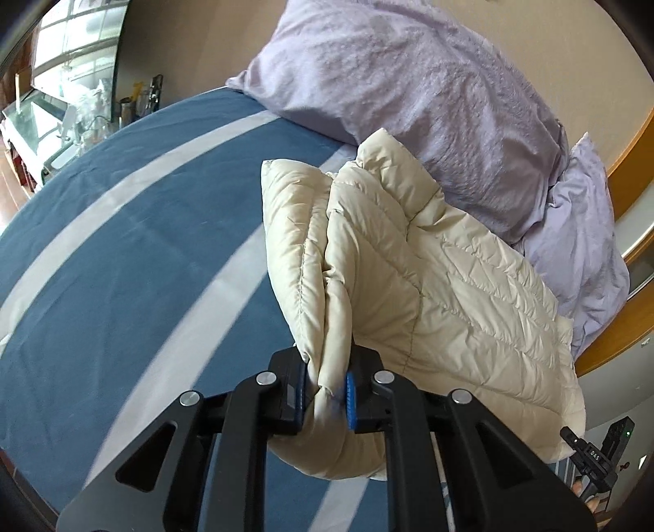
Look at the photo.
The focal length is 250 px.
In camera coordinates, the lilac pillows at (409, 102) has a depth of 276 mm.
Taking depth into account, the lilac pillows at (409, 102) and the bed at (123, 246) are 357 mm apart.
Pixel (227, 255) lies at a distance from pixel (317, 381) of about 122 mm.
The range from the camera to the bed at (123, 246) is 133 mm.
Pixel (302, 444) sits 69 mm from the camera.
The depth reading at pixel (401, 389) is 67 mm.
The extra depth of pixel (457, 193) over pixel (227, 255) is 181 mm.
